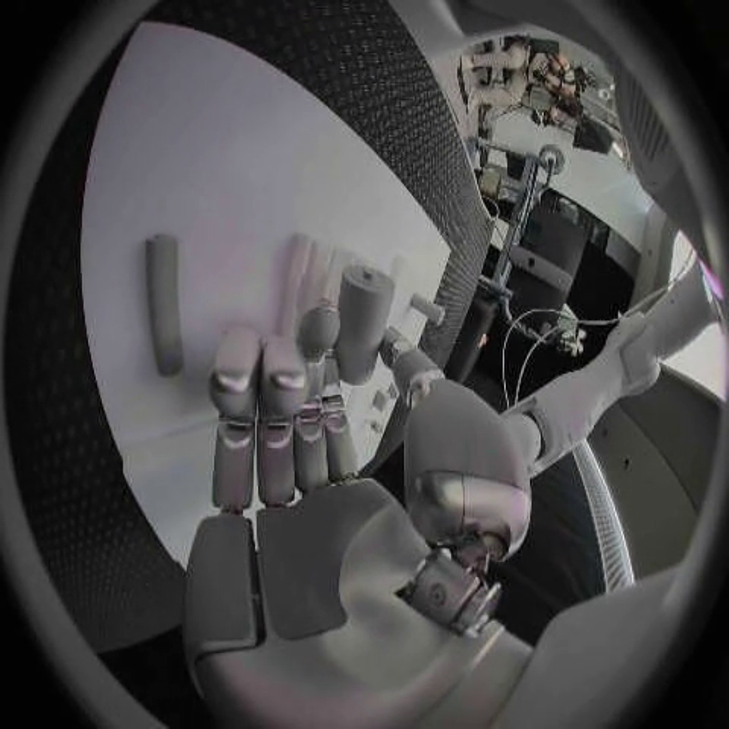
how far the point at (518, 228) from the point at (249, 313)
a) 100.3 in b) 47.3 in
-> b)
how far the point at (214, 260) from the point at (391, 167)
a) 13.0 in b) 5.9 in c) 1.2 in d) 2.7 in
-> b)
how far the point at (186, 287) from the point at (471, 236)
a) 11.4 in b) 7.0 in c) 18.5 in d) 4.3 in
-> c)
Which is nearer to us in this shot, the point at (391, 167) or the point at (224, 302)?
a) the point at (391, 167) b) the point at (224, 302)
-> b)
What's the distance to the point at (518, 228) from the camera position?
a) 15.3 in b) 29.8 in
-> b)
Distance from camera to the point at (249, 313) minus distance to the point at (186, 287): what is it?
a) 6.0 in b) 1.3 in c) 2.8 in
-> b)
